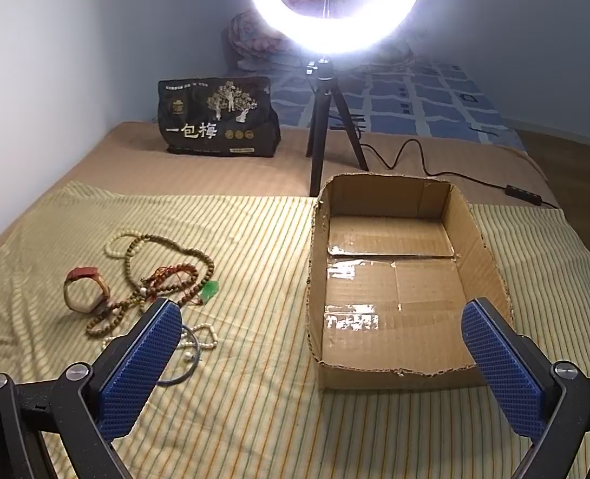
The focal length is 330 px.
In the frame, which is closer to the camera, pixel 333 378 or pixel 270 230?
pixel 333 378

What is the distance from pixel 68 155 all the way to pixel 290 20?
0.557m

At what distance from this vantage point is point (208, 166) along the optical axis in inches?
22.94

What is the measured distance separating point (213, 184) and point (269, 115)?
15.5cm

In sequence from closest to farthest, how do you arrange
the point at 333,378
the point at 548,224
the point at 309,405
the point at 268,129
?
the point at 333,378 → the point at 309,405 → the point at 548,224 → the point at 268,129

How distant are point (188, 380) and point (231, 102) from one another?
46.0 centimetres

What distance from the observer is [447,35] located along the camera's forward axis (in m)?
1.305

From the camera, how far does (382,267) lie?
1.217ft

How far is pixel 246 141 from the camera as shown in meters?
0.582

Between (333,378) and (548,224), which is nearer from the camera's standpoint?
(333,378)

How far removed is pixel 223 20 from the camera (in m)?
1.084

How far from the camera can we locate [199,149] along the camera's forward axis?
61.1 centimetres

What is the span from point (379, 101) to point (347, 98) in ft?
0.305

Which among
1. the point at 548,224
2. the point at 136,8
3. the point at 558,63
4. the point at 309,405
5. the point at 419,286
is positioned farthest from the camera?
the point at 558,63

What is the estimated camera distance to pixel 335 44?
392 mm

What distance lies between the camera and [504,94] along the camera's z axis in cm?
140.6

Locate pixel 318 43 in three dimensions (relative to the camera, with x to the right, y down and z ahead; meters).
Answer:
(0.028, -0.270, 0.403)

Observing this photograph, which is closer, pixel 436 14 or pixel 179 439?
pixel 179 439

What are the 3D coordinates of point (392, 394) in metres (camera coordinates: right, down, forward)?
(0.082, 0.138, 0.260)

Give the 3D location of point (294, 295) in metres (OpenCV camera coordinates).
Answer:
(-0.001, 0.060, 0.353)

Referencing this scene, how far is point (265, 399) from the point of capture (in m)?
0.267

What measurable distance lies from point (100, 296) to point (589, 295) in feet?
1.968

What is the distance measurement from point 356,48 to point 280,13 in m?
0.125
